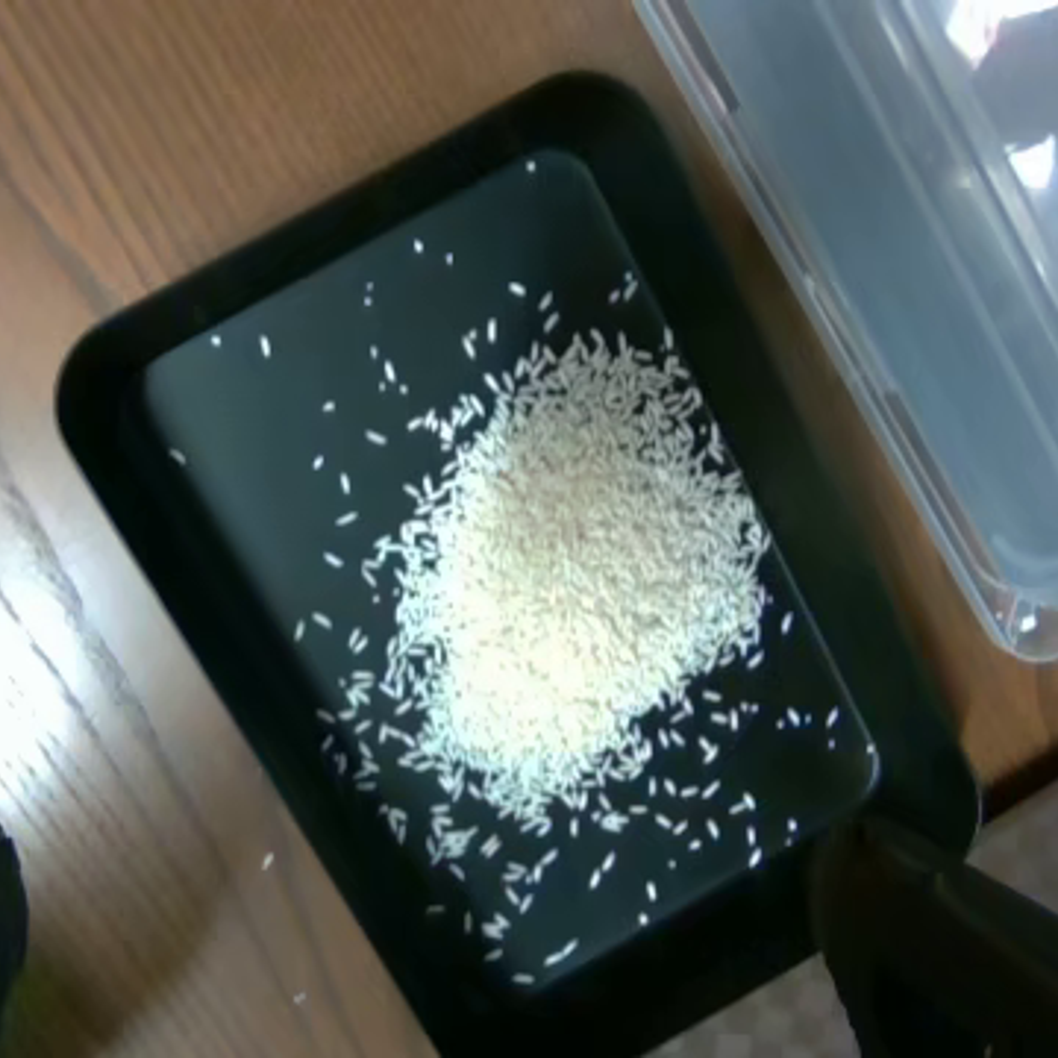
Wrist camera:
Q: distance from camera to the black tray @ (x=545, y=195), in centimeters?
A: 30.0 centimeters
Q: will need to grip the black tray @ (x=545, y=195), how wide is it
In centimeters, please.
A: 19.7 centimeters
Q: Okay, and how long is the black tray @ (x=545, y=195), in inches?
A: 11.4 inches
